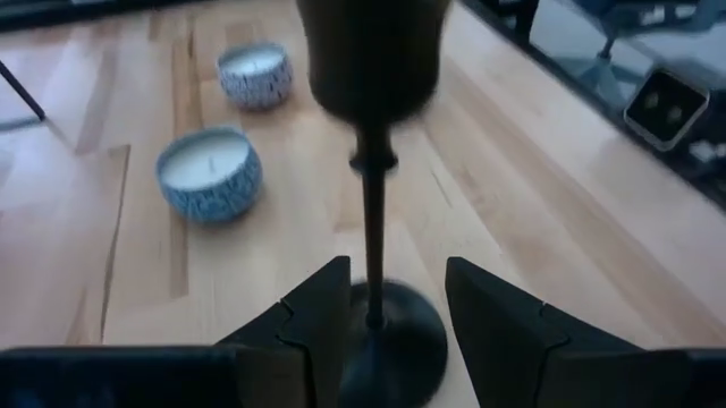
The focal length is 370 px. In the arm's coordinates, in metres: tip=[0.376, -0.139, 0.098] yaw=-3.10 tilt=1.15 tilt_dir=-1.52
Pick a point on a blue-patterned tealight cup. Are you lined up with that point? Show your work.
Blue-patterned tealight cup: at (208, 163)
Spot straight below the gripper: (400, 271)
Gap right in the picture ≈ -0.120 m
Gap up in the picture ≈ 0.135 m
Picture right, in the arm's axes = (cos(yaw), sin(yaw)) = (cos(-3.10), sin(-3.10)) = (-0.999, -0.042)
Picture up, in the arm's axes = (-sin(yaw), cos(yaw)) = (0.042, -0.999)
Move = gap right * picture right + gap up * picture up = -0.120 * (-0.999, -0.042) + 0.135 * (0.042, -0.999) = (0.126, -0.130) m
New position = tip + move = (0.376, -0.139) + (0.126, -0.130) = (0.502, -0.269) m
Distance to move = sqrt(0.126^2 + (-0.130)^2) = 0.181 m
Lined up (within 0.02 m)? 0.181 >= 0.02, so no
